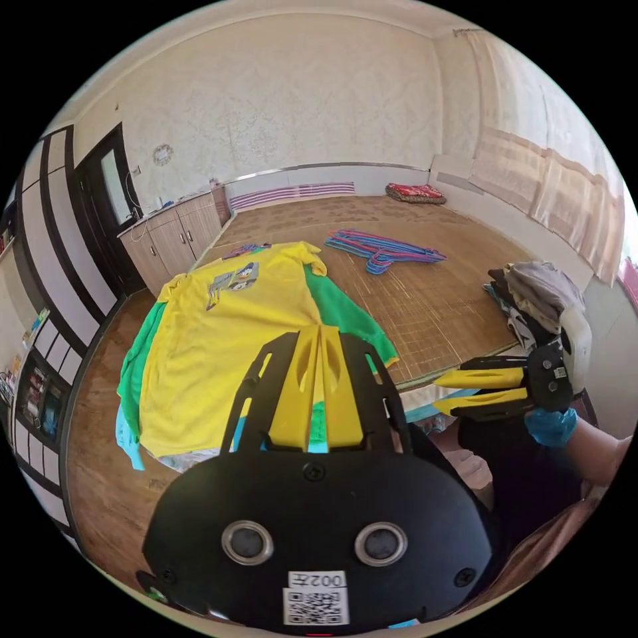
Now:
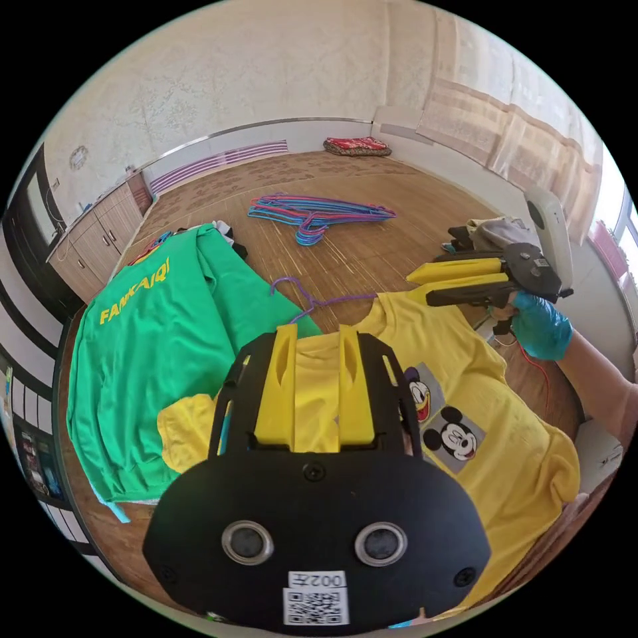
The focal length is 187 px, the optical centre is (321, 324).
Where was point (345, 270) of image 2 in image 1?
[404, 295]
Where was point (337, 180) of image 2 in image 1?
[399, 224]
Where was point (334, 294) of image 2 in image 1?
[395, 310]
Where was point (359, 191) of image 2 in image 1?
[416, 236]
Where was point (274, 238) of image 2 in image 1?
[348, 265]
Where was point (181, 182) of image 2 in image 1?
[259, 205]
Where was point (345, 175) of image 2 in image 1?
[405, 220]
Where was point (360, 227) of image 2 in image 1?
[417, 266]
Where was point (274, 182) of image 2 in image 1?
[344, 220]
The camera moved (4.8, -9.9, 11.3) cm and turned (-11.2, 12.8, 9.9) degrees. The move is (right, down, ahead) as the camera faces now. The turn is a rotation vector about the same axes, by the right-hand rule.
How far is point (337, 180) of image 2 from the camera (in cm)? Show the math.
Match in image 1: (399, 224)
Lens distortion: too large to triangulate
Estimated depth ≈ 89.4 cm
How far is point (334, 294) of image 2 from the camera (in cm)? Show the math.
Match in image 1: (395, 310)
Lens distortion: small
Without the rotation = (395, 310) rotated by (11.2, -12.8, -9.9) degrees = (345, 265)
Disparity in y = 265 - 294 = -29 px
Pixels from centre = 265 - 324 = -59 px
Depth = (focal length × move down - pixels from centre × move ahead) / disparity = (187 × (-9.9) - (-59) × 11.3) / (-29) = (-1851.3 - (-666.7)) / (-29) = -1184.6 / (-29) = 40.8 cm
